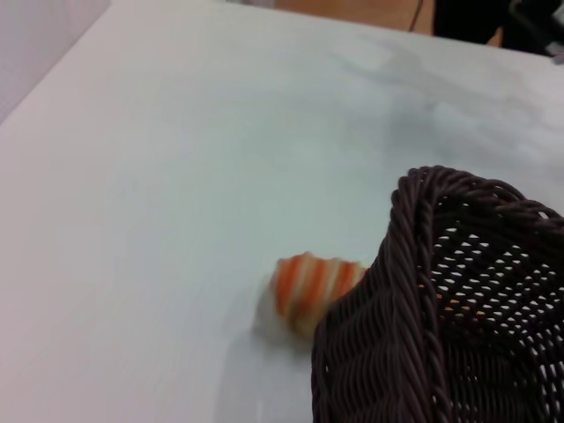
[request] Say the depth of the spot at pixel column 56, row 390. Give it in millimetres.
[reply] 383 millimetres
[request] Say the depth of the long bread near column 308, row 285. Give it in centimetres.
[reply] 40 centimetres
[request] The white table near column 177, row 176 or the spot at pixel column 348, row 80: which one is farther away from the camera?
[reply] The spot at pixel column 348, row 80
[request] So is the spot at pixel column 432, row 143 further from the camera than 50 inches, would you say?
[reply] No
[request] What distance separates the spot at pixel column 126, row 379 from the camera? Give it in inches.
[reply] 15 inches
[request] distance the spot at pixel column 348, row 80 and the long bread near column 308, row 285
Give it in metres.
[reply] 0.37 metres
